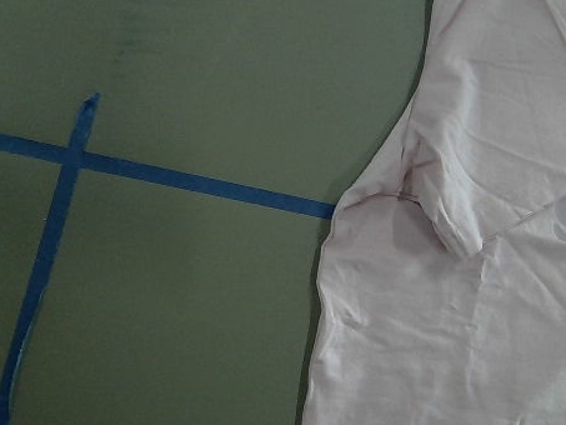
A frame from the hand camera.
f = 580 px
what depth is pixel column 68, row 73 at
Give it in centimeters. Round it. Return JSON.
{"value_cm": 36}

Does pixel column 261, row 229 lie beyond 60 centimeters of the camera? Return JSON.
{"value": false}

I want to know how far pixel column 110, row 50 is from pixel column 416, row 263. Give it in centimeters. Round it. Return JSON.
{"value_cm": 23}

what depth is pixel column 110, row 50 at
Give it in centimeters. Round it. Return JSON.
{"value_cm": 37}

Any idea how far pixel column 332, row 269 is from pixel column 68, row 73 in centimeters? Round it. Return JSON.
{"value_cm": 20}

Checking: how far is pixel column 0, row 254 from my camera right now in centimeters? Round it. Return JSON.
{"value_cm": 33}

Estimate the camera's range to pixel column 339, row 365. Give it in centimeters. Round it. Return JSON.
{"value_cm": 33}

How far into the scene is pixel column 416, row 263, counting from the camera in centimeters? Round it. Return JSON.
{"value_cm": 35}

